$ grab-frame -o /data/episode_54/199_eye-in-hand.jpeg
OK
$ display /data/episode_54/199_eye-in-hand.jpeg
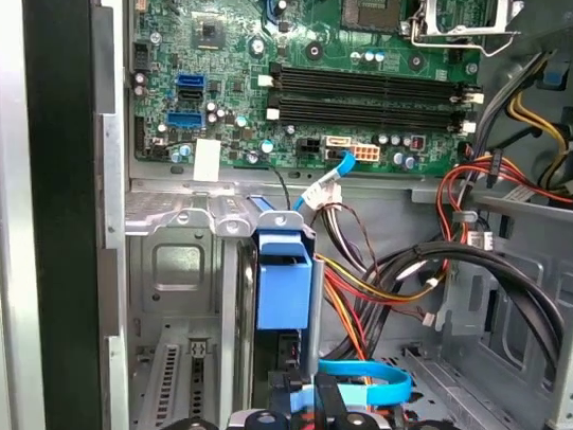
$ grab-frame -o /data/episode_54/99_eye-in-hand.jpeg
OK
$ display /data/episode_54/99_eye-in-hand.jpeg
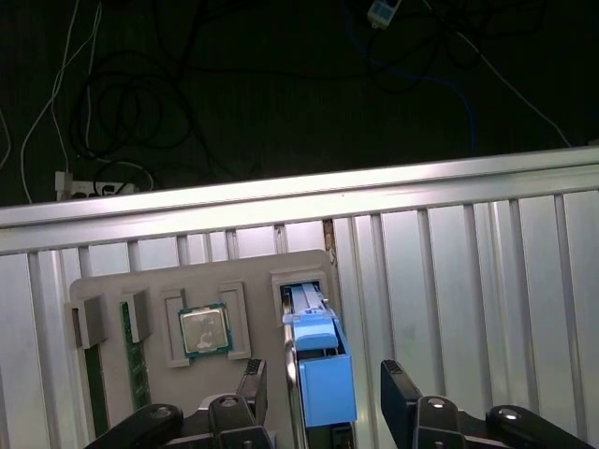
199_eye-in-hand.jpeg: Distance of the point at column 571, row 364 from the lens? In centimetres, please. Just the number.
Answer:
19.4
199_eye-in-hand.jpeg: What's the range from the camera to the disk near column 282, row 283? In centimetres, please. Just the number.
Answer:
16.6
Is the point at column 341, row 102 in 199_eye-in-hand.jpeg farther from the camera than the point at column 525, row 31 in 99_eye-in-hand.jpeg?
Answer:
no
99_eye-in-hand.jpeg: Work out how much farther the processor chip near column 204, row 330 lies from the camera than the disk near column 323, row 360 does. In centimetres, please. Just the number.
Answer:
13.5
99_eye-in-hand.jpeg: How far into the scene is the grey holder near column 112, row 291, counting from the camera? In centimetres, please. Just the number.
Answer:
28.9
